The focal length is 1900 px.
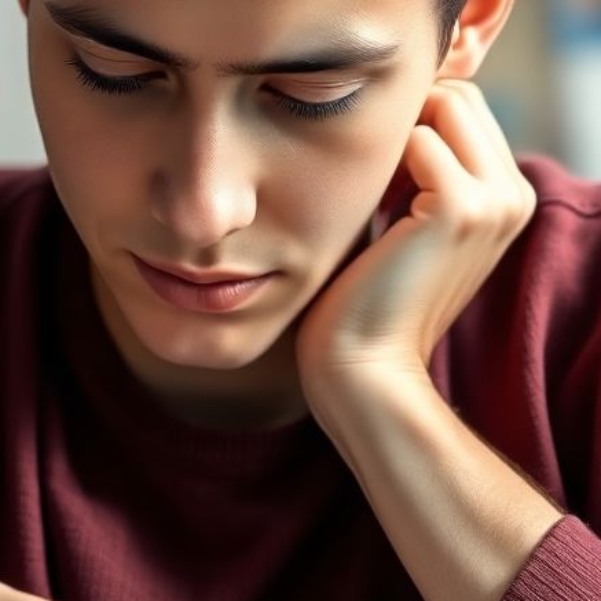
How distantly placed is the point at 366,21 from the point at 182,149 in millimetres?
128

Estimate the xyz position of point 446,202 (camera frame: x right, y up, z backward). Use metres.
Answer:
(0.09, 0.06, -1.23)

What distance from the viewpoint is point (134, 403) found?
1284 millimetres

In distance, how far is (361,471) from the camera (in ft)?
3.80

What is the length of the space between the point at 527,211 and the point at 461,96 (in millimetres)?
98

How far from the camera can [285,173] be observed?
43.4 inches

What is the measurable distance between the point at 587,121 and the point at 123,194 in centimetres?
236

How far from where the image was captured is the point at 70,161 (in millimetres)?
1124

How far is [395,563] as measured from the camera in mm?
1269

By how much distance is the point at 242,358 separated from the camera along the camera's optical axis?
1156mm

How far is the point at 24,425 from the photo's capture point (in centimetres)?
126

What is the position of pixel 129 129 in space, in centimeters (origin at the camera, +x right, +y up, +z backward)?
(-10, 10, -108)

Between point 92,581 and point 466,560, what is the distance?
0.29 m

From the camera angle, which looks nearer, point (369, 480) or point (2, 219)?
point (369, 480)

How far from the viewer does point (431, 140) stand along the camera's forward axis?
1.26m

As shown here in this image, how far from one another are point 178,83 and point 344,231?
165mm

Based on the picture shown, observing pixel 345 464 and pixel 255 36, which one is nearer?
pixel 255 36

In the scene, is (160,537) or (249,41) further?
(160,537)

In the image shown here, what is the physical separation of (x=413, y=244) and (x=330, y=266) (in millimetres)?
59

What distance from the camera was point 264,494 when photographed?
1.27 meters

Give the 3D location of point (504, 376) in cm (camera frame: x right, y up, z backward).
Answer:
(14, -5, -129)
